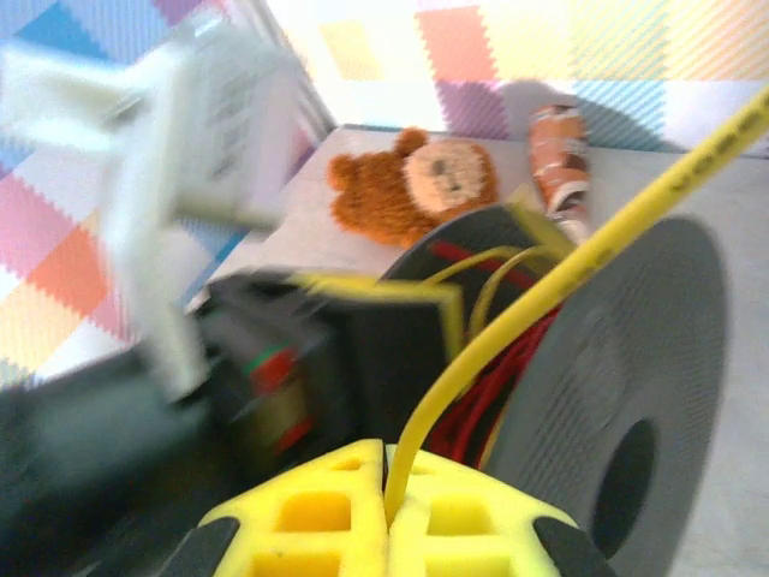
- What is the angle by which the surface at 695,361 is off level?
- Approx. 76 deg
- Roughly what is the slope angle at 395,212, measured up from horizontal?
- Approx. 57 deg
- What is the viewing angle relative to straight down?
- Approx. 43 deg
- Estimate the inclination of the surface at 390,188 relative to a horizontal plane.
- Approx. 35 deg
